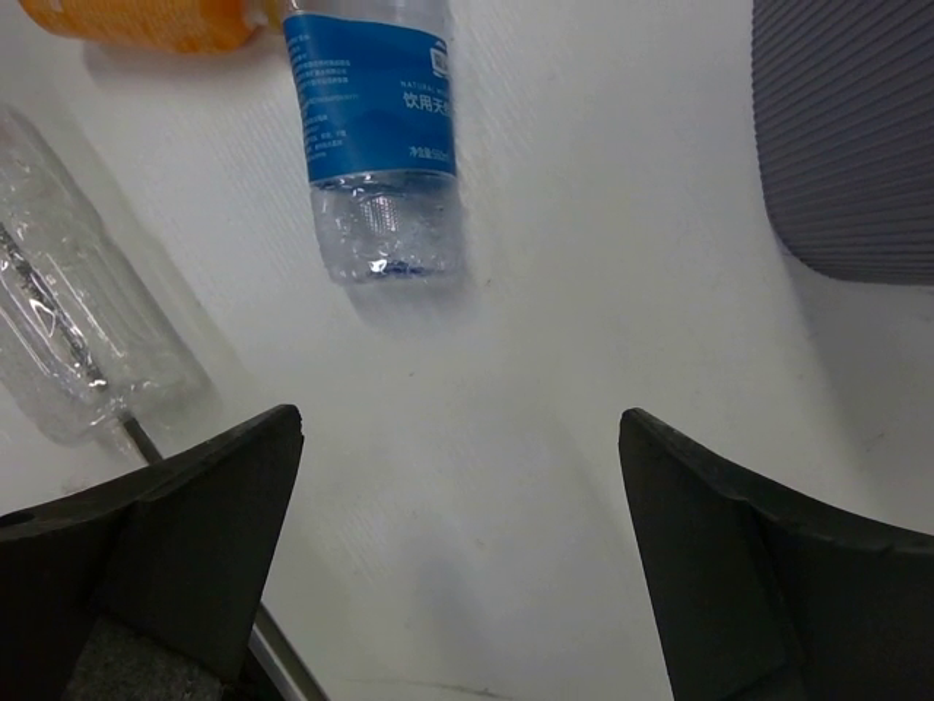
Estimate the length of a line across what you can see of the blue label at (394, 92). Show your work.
True span: about 6.6 cm
Opposite edges: (299, 99), (448, 89)
Span in the image = sqrt((448 - 299)^2 + (99 - 89)^2) = 149 px
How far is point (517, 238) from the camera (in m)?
0.296
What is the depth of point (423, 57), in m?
0.247
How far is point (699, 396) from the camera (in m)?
0.308
